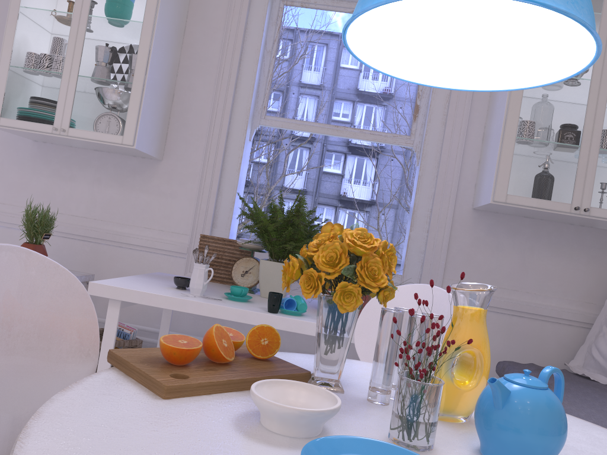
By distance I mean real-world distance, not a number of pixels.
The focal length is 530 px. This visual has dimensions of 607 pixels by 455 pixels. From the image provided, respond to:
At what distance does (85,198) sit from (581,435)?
285cm

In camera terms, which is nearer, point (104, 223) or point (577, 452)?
point (577, 452)

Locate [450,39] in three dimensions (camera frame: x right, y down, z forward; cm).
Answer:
(41, -52, 146)

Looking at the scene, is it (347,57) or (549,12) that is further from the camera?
(347,57)

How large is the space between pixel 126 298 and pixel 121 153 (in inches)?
52.5

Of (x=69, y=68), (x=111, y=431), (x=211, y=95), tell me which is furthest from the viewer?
(x=211, y=95)

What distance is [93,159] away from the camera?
3.13m

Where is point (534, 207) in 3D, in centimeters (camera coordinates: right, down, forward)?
(110, -9, 251)

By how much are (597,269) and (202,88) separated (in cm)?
243

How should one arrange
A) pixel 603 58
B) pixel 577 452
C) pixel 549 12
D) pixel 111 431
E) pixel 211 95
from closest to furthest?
1. pixel 111 431
2. pixel 577 452
3. pixel 549 12
4. pixel 603 58
5. pixel 211 95

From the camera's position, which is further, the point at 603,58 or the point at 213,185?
the point at 213,185

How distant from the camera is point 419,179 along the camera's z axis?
298 centimetres

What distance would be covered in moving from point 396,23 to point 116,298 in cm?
142

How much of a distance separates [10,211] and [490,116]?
2.83 m

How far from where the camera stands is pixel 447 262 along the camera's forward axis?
2.91 m

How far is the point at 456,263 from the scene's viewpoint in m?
2.91

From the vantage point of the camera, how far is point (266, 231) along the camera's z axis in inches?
95.1

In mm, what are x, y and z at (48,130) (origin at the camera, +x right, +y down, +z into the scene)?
(-1332, -509, 2744)

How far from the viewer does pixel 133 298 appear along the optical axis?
203cm

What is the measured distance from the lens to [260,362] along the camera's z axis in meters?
1.11

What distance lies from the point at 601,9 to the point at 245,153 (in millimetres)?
1965

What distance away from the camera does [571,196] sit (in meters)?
2.49

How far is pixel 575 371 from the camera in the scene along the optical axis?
2.59 meters
